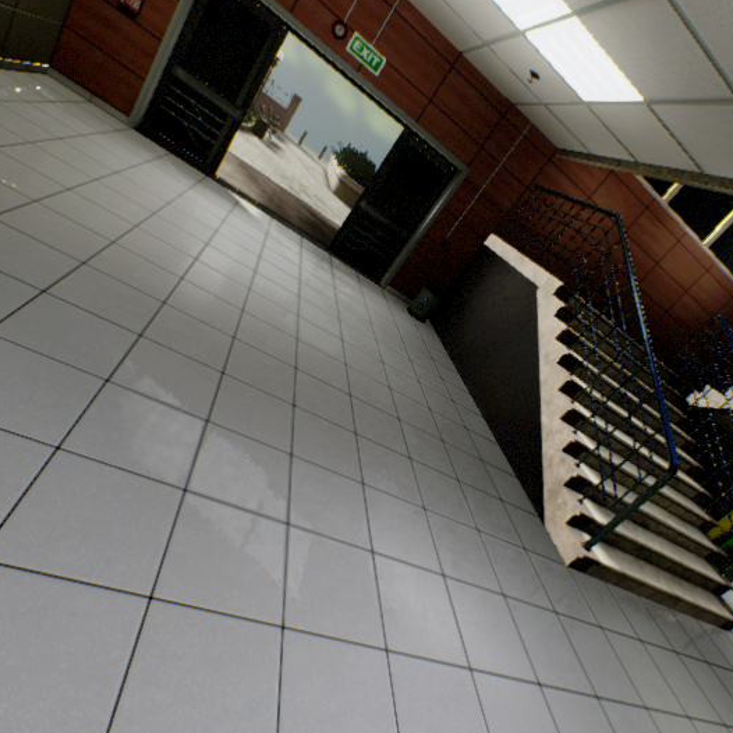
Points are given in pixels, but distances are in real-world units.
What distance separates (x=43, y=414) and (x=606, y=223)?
26.5ft

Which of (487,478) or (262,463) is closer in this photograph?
(262,463)

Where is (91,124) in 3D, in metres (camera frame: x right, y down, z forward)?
(-3.04, -2.69, 5.17)

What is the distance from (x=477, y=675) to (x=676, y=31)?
393cm

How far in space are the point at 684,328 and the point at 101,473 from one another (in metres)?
10.1

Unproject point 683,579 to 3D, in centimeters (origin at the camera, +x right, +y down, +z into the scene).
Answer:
(327, 219, 439)

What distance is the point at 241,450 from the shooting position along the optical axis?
2413 mm

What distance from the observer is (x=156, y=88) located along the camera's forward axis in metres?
6.01

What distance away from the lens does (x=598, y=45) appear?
3.47 m

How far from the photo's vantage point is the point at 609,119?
4451 millimetres

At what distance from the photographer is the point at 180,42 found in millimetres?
5796

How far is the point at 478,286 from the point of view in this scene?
6.96m

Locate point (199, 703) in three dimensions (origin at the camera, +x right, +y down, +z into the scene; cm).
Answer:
(-51, 104, 142)

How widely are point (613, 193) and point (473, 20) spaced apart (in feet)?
12.6

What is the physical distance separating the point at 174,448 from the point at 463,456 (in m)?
2.61

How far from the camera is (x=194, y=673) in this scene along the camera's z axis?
1.47m

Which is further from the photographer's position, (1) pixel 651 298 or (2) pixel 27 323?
(1) pixel 651 298

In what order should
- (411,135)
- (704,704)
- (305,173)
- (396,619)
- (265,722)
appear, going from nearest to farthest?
(265,722) → (396,619) → (704,704) → (411,135) → (305,173)

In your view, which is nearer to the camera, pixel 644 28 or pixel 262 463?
pixel 262 463

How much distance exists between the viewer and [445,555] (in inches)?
107

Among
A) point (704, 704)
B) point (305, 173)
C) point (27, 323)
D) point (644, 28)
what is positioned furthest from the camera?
point (305, 173)

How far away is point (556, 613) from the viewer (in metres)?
2.91

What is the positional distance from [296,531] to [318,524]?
15 cm
